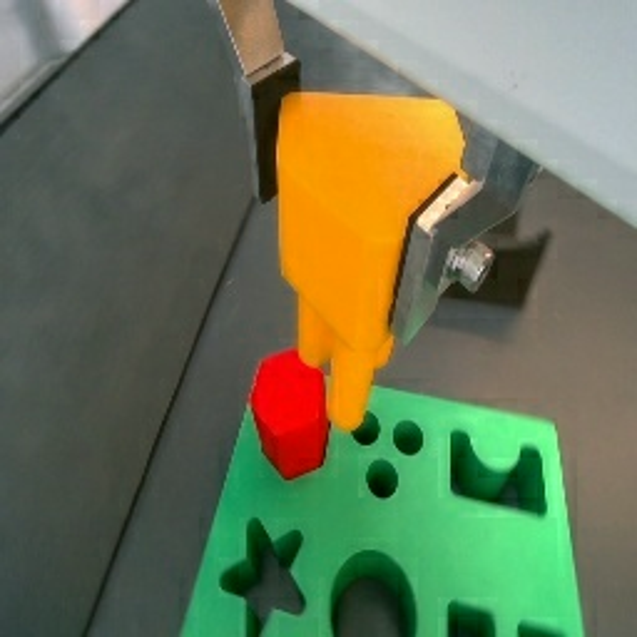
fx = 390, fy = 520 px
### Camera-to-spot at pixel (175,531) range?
~0.316 m.

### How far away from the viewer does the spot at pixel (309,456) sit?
~0.266 m.

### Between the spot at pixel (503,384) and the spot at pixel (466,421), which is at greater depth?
The spot at pixel (503,384).

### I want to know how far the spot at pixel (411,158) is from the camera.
~0.128 m.

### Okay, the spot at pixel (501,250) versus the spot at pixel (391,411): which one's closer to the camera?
The spot at pixel (391,411).

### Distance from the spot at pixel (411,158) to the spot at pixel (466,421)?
~0.206 m.

